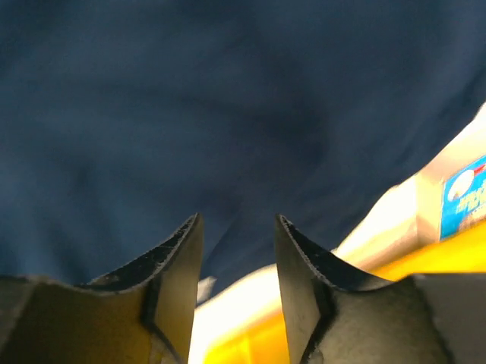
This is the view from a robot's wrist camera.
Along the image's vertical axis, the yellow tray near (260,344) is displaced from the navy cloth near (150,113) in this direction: down.
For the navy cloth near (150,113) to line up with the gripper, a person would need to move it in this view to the right.
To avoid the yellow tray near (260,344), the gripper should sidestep left.
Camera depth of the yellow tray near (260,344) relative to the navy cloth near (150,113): farther.
